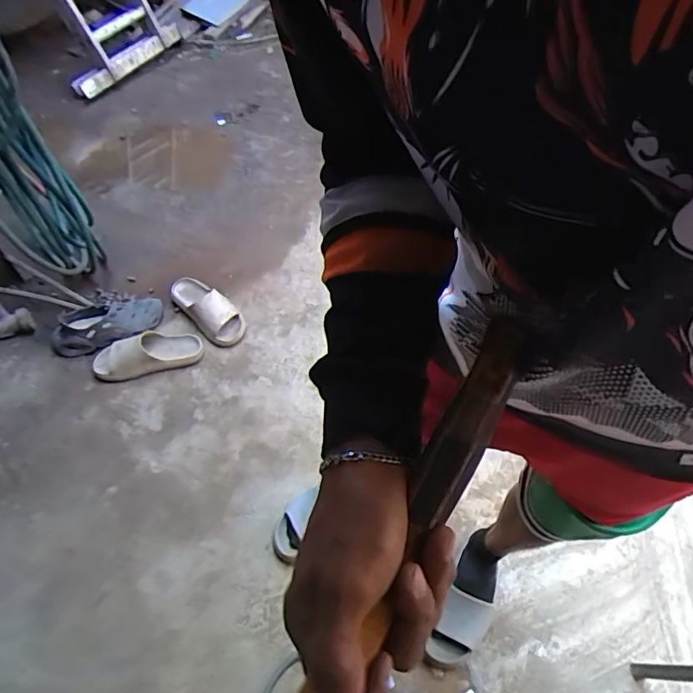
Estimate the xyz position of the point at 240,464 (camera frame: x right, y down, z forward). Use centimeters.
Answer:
(-26.1, 29.2, 120.9)

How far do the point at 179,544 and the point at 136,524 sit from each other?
0.136m

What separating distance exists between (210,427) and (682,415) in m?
1.150

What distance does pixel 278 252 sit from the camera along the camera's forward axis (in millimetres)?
1745

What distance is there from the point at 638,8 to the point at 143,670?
1174 millimetres

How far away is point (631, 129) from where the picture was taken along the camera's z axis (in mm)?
172

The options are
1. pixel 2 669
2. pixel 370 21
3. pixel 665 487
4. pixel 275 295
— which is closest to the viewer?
pixel 370 21

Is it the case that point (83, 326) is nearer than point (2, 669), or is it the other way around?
point (2, 669)

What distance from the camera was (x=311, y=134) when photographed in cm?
230.1

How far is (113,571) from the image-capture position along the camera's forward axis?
106.5 centimetres

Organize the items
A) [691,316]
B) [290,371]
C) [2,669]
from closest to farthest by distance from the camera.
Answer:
[691,316], [2,669], [290,371]

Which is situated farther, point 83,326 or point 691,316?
point 83,326

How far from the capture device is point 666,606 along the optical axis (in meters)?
1.050

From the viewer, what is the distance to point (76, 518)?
43.53 inches

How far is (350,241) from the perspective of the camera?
0.307 m

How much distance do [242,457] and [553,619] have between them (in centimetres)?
78.1

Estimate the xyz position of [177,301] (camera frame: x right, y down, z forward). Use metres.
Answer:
(-0.533, -0.141, 1.540)

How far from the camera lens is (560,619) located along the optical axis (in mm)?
1037

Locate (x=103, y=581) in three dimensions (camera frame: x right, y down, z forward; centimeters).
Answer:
(-52.1, 50.5, 105.0)

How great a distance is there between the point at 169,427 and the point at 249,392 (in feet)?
0.725

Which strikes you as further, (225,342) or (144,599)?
(225,342)

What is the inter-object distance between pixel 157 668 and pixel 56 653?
0.208 metres

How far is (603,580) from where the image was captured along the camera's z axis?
1077 millimetres
